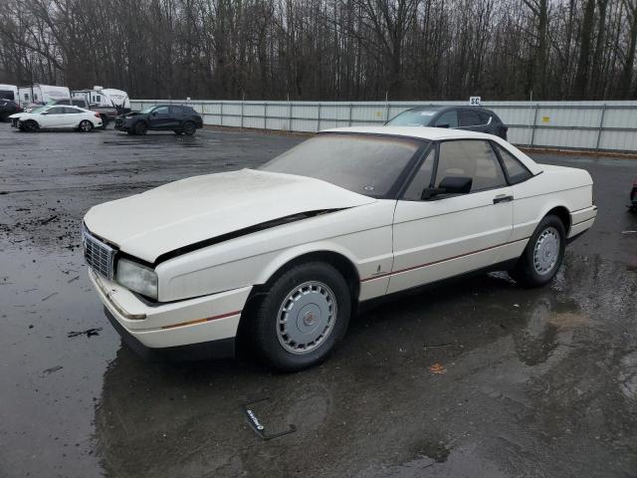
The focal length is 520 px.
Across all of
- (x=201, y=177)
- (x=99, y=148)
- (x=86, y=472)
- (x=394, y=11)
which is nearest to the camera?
(x=86, y=472)

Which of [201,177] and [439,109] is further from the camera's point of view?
[439,109]

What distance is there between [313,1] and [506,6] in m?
15.7

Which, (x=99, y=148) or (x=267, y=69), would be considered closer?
(x=99, y=148)

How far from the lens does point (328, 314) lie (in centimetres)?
346

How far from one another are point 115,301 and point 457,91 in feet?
120

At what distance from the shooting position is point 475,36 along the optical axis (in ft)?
117

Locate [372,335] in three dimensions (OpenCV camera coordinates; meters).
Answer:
(0.42, 0.73, 3.99)

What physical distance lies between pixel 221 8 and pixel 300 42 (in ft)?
30.9

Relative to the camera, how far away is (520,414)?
9.78ft

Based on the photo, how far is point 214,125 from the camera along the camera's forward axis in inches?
1481

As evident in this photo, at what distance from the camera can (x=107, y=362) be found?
347 cm

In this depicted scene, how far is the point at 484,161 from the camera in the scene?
4.54 m

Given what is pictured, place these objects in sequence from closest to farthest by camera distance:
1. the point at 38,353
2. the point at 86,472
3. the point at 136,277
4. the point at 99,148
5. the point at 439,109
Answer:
the point at 86,472, the point at 136,277, the point at 38,353, the point at 439,109, the point at 99,148

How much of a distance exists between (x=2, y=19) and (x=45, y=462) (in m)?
73.9

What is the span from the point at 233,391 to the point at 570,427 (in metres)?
1.93

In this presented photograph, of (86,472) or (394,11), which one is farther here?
(394,11)

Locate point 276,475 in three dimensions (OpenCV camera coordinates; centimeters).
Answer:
(-20, 111, 246)

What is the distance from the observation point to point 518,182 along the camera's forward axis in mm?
4672

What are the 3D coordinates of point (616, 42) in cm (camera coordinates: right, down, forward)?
(1644, -1084, 2878)

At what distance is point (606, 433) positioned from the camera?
2820 mm

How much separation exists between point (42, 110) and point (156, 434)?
29.0 metres

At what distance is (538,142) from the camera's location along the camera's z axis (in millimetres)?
20812
